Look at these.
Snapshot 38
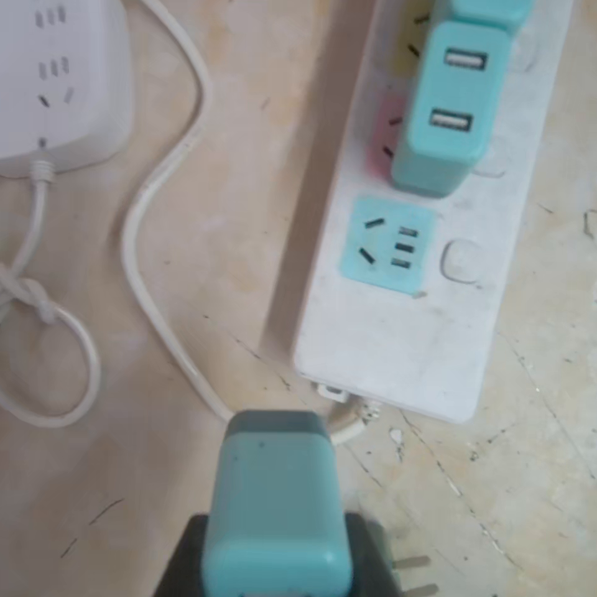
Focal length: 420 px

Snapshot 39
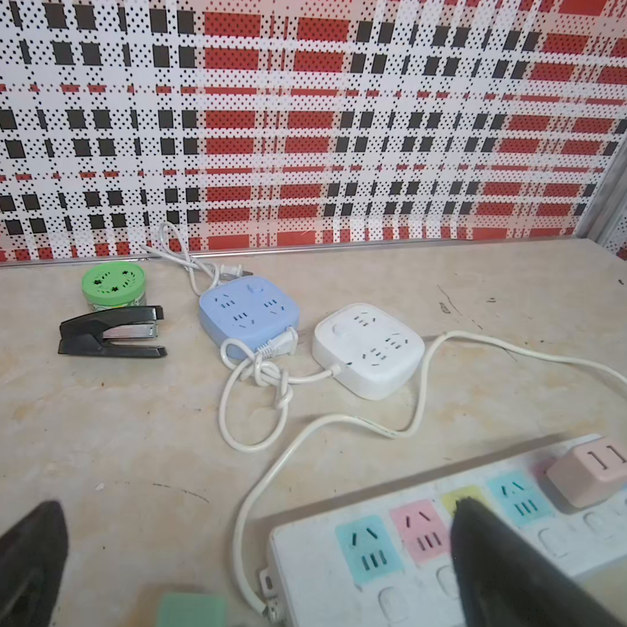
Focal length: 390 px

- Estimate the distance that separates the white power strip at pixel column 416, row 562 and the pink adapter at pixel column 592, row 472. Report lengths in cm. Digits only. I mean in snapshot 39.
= 12.9
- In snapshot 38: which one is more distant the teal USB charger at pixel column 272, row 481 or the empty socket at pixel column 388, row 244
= empty socket
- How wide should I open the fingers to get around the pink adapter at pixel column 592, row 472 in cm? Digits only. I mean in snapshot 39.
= 5.2
